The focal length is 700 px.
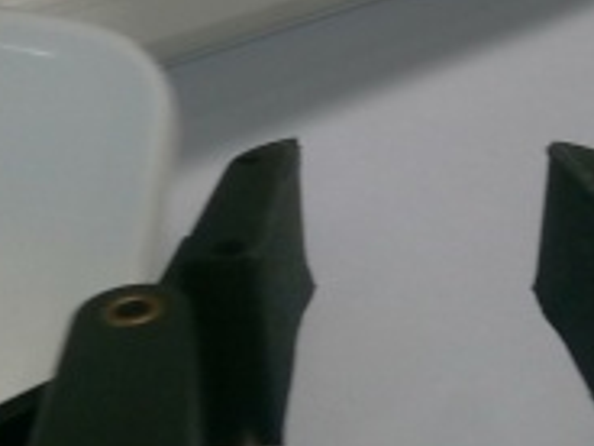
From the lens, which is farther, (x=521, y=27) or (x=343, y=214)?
(x=521, y=27)

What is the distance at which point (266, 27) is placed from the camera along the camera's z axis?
0.869 ft

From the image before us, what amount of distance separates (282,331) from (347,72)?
0.630 feet

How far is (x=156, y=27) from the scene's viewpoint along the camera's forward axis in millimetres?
244

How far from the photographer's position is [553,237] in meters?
0.103

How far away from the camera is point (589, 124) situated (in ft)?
0.870

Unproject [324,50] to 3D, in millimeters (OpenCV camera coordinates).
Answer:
(11, -67, 272)

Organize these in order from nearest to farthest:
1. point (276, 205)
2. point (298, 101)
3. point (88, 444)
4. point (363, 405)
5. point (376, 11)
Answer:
point (88, 444) → point (276, 205) → point (363, 405) → point (298, 101) → point (376, 11)

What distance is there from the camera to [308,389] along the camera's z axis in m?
0.184

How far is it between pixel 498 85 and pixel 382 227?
0.094 meters

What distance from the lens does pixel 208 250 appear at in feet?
0.265

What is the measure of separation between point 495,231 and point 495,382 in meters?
0.055

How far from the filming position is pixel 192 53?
0.833 feet

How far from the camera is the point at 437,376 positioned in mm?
191

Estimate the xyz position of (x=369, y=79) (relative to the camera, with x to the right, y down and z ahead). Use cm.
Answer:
(2.8, -5.5, 26.6)

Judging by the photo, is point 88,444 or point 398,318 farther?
point 398,318

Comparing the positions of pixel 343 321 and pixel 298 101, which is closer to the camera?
pixel 343 321

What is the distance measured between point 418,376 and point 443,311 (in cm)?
2.3

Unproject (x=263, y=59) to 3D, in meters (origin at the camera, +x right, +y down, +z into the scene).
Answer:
(-0.012, -0.061, 0.265)

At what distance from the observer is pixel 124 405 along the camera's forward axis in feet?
0.208

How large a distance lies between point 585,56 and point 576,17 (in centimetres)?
2.9

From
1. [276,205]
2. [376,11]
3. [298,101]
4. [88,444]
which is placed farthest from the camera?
[376,11]

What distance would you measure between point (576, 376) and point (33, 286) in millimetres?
152
